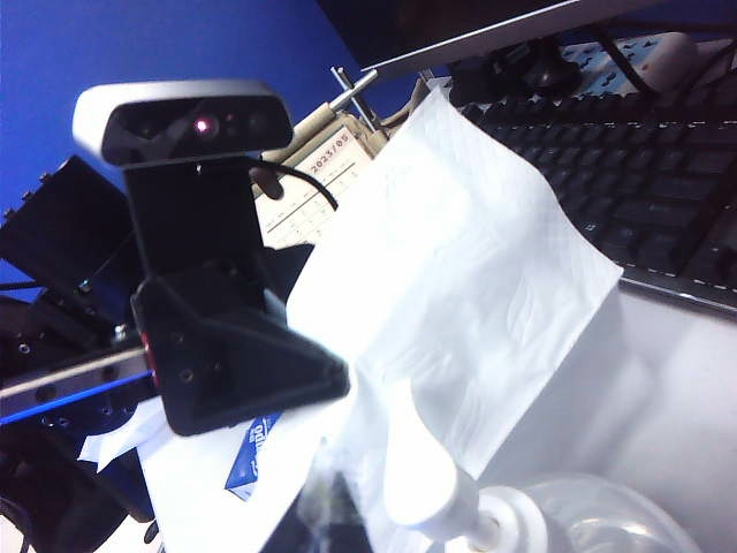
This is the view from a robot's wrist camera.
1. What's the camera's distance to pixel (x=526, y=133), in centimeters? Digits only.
42.6
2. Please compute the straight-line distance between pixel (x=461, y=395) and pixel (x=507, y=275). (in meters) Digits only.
0.042
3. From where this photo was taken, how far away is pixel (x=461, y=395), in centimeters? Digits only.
16.8
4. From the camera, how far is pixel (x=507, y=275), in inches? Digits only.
6.8
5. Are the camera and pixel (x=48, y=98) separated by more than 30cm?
Yes.
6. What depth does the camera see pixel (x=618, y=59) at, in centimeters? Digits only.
36.2
